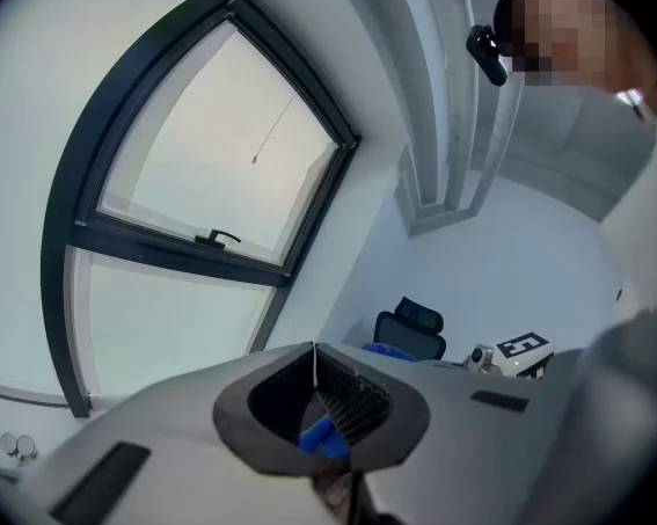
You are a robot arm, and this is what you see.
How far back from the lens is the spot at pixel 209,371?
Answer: 6.1 cm.
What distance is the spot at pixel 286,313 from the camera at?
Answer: 87.3 cm.
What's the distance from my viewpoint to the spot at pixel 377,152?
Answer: 81.2 cm.
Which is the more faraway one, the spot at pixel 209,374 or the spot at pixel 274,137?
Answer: The spot at pixel 274,137.
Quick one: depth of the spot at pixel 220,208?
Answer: 55.4 cm.
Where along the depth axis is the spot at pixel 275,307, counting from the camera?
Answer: 90.5 cm.
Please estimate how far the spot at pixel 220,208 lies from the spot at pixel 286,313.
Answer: 59.2 cm.
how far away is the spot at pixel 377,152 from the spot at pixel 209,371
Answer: 102.5 cm.
